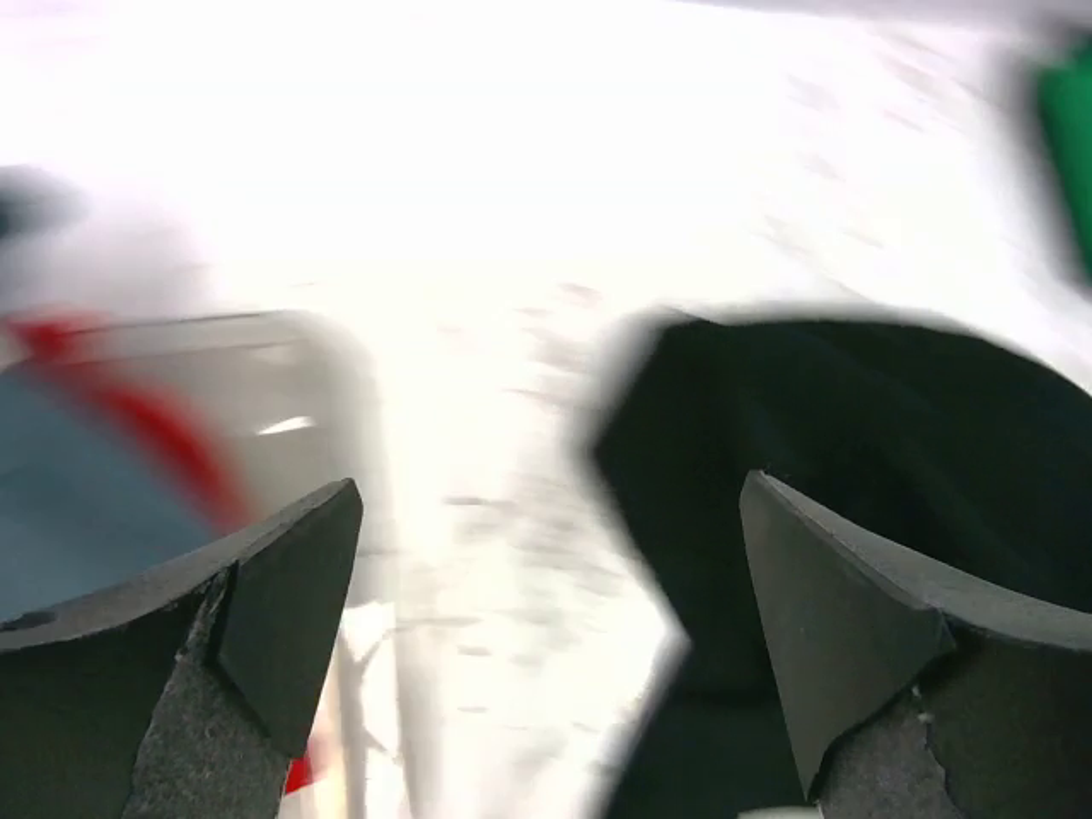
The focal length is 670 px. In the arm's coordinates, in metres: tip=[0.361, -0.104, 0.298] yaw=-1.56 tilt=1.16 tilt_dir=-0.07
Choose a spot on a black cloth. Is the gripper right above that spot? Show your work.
Black cloth: at (939, 439)
Where the gripper would land: (475, 563)
Gap right in the picture: about 0.335 m
Gap up in the picture: about 0.088 m
Picture right, in the arm's axes = (cos(yaw), sin(yaw)) = (cos(-1.56), sin(-1.56)) = (0.011, -1.000)
Picture up, in the arm's axes = (-sin(yaw), cos(yaw)) = (1.000, 0.011)
Move = gap right * picture right + gap up * picture up = 0.335 * (0.011, -1.000) + 0.088 * (1.000, 0.011) = (0.092, -0.334) m
Goal = tip + move = (0.361, -0.104) + (0.092, -0.334) = (0.453, -0.438) m
Distance to move = sqrt(0.092^2 + (-0.334)^2) = 0.346 m
Lined up (within 0.02 m)? 0.346 >= 0.02, so no
